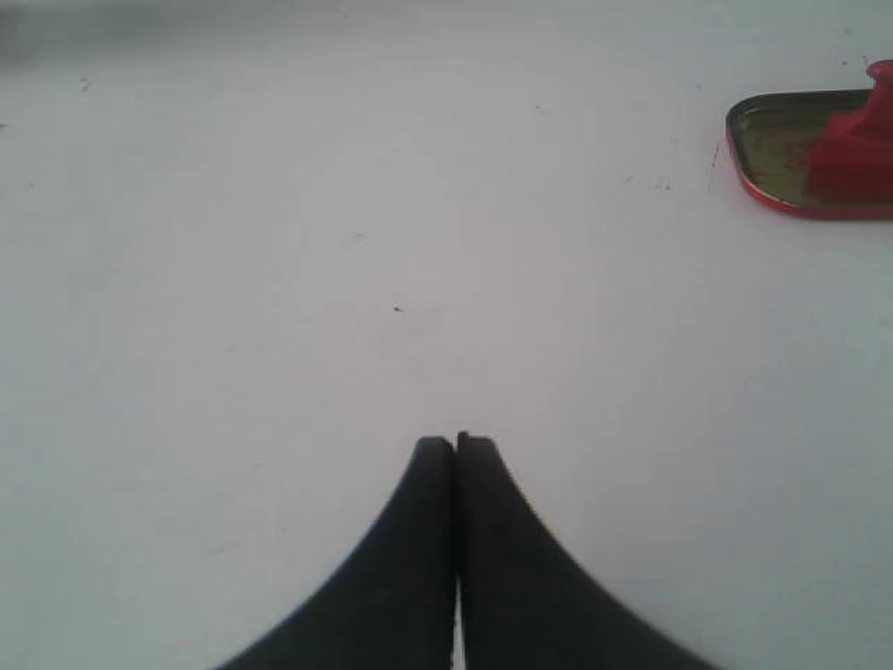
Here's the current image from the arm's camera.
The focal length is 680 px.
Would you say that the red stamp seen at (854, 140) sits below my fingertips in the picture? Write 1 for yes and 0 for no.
0

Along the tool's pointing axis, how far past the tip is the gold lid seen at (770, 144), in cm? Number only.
24

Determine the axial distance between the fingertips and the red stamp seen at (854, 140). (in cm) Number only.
21

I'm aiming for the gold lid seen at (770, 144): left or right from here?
right

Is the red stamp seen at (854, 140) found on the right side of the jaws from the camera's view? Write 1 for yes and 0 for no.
1

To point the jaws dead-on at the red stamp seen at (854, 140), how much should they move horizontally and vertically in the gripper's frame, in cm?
18 to the right, 3 up

